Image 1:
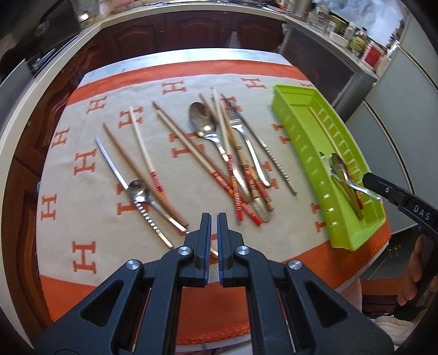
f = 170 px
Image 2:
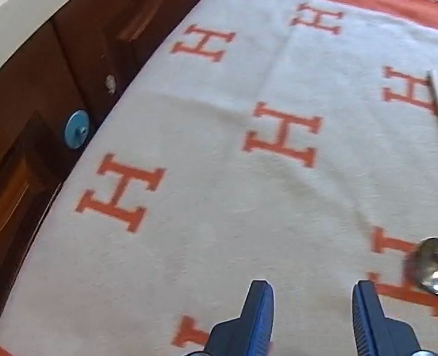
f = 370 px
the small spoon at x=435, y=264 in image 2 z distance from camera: 16.7cm.
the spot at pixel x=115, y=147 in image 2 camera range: 24.3cm.
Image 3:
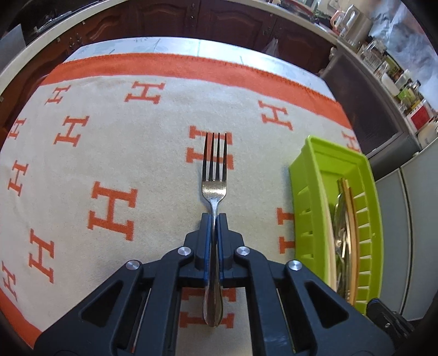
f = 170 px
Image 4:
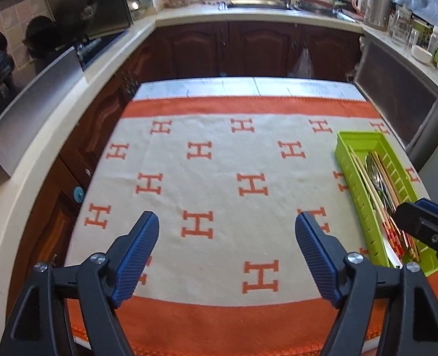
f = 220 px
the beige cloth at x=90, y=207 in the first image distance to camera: 18.5cm.
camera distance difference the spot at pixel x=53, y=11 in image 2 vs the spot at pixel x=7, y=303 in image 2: 6.0cm.
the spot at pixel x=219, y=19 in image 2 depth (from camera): 31.9cm.
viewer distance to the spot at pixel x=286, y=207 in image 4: 32.7cm.
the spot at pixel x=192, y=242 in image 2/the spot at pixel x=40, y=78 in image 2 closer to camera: The spot at pixel x=192, y=242 in image 2.
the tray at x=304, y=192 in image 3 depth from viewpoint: 13.9cm.
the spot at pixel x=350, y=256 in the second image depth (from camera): 18.4cm.
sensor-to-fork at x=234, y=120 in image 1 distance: 27.1cm.
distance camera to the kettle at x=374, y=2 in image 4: 66.3cm.
